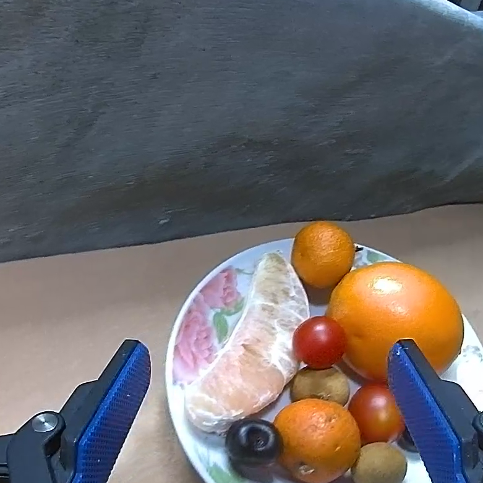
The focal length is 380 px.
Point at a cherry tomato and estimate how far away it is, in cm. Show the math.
Position in the image: (319, 339)
Endpoints: (305, 363), (334, 320)
Size in the image = sqrt((334 - 305)^2 + (363 - 320)^2) = 52 px
True size ≈ 2.4 cm
Distance from the camera = focal length * true size / size in the image = 380 * 2.4 / 52 = 17.5 cm
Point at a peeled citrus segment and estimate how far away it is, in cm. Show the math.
Position in the image: (253, 363)
Endpoints: (230, 335), (296, 373)
Size in the image = sqrt((296 - 230)^2 + (373 - 335)^2) = 76 px
True size ≈ 3.6 cm
Distance from the camera = focal length * true size / size in the image = 380 * 3.6 / 76 = 18.0 cm
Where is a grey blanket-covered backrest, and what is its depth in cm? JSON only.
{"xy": [44, 88], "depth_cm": 14.3}
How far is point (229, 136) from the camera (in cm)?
20.6
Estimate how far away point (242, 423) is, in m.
0.139
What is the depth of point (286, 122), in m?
0.213
